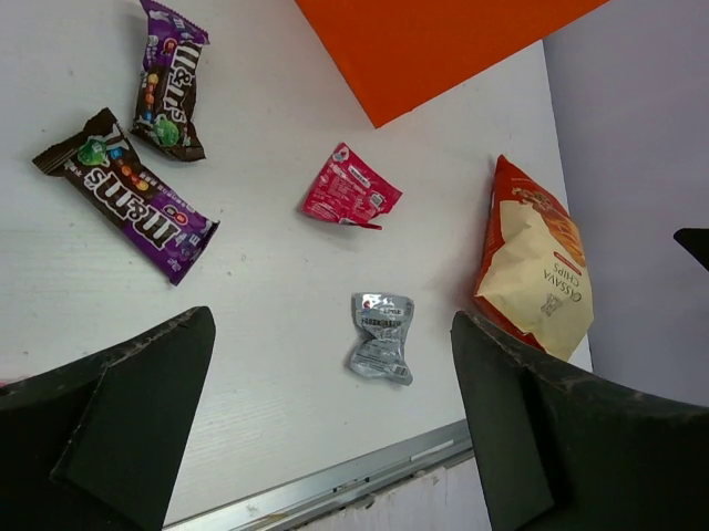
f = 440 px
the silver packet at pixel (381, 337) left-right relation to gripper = right
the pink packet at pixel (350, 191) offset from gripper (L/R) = right 8 millimetres
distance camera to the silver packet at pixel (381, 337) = 451 millimetres
